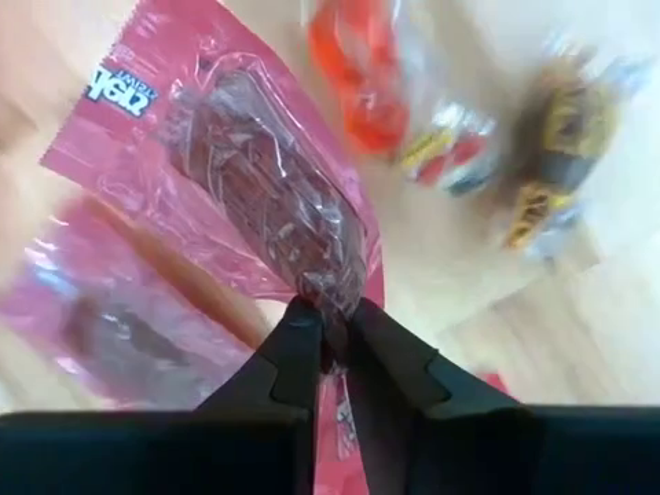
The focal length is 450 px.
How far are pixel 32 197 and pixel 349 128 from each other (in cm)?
10.9

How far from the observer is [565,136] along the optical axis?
0.140m

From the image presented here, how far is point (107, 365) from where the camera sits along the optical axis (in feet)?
0.514

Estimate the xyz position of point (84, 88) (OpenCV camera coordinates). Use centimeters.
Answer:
(-7.8, -5.1, 13.7)

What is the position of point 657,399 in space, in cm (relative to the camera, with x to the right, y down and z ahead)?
(11.5, 5.4, 16.5)

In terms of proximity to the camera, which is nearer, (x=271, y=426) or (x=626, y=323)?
(x=271, y=426)

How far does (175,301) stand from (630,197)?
0.502 feet

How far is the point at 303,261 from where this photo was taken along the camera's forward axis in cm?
11.2

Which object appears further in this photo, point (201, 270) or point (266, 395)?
point (201, 270)

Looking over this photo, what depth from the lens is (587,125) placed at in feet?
0.465

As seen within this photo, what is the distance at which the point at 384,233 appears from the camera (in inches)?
5.87

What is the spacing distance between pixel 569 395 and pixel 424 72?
123 mm

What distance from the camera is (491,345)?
6.26 inches

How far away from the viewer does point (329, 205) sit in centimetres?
11.4

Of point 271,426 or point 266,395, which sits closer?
point 271,426

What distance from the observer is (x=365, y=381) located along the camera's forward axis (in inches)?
3.29

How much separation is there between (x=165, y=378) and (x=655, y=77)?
0.186 m
